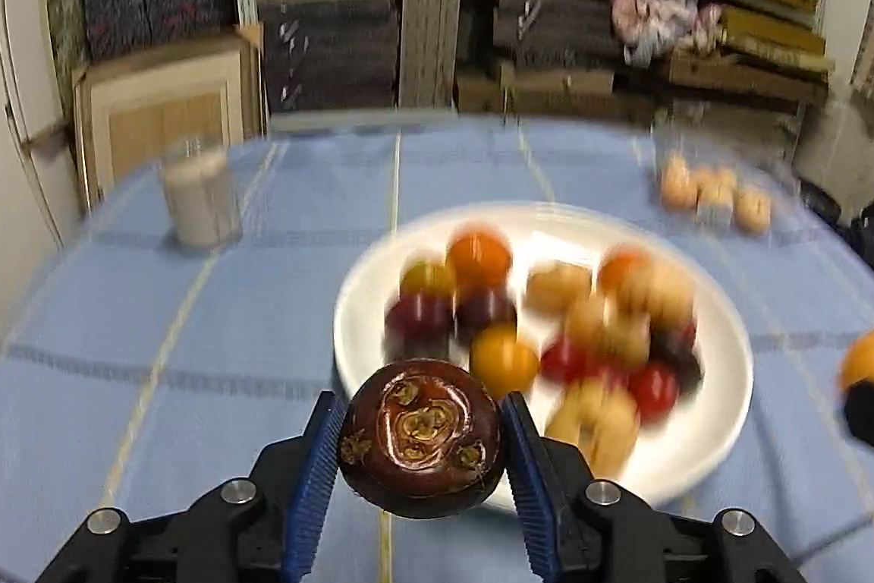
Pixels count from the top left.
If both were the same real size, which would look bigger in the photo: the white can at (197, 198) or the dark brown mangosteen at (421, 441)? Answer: The dark brown mangosteen.
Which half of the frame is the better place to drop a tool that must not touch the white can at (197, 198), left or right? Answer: Right.
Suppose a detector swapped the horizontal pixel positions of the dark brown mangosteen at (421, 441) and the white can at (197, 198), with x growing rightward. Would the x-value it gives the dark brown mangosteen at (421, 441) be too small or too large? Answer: Too small.
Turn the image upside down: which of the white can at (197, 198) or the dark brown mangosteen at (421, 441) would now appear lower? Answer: The white can.
